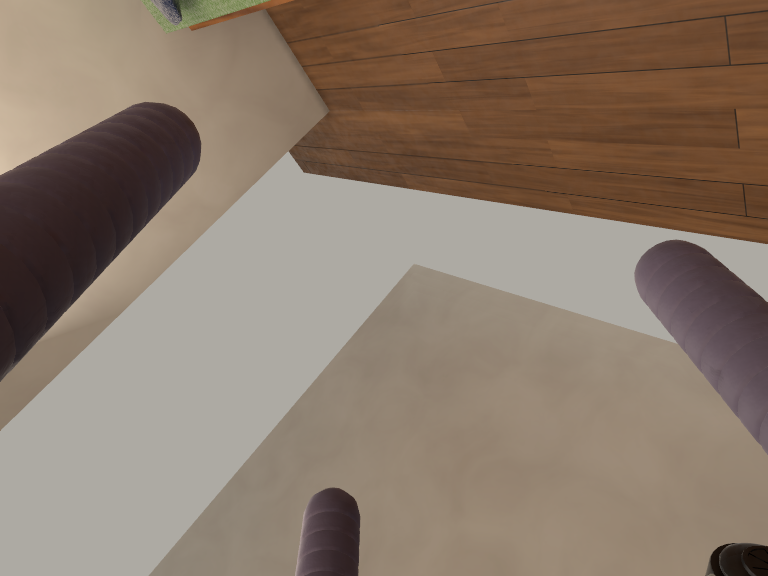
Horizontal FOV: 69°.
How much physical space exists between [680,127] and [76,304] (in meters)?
2.349

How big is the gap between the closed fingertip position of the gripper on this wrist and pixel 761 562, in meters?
0.561

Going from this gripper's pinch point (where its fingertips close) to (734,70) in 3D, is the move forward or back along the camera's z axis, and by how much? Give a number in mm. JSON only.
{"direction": "forward", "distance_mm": 1241}

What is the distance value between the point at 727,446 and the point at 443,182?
5.295ft

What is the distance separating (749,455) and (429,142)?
5.798ft

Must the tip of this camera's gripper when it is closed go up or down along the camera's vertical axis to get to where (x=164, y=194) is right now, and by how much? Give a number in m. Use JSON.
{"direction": "up", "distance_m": 0.024}

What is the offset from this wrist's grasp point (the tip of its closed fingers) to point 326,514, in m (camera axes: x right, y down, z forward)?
(-0.018, 0.055, 0.015)

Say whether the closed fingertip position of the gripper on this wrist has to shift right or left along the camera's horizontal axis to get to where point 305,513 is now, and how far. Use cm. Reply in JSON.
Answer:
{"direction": "left", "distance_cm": 2.5}

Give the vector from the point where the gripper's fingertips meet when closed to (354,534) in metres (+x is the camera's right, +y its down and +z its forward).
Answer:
(-0.010, 0.061, 0.014)

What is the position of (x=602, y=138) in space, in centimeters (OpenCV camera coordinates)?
(72.1, -49.4, 182.8)

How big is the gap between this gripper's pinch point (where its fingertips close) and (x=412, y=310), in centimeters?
330.1

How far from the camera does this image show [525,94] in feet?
6.244

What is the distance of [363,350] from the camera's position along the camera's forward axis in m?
3.408

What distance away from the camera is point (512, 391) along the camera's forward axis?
269.1cm

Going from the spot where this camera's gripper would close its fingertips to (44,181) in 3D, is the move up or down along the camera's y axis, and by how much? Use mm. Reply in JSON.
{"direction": "up", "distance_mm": 21}

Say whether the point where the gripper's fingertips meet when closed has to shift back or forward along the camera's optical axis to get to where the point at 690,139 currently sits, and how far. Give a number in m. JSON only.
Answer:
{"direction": "forward", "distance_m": 1.473}

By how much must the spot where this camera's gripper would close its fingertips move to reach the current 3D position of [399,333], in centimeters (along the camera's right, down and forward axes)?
(9.2, 26.7, 321.2)

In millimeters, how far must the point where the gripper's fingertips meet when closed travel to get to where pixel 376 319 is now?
3409

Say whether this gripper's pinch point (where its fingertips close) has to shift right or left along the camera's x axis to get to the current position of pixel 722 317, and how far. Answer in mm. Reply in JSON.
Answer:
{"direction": "right", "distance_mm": 59}

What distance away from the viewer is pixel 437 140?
245.7 centimetres
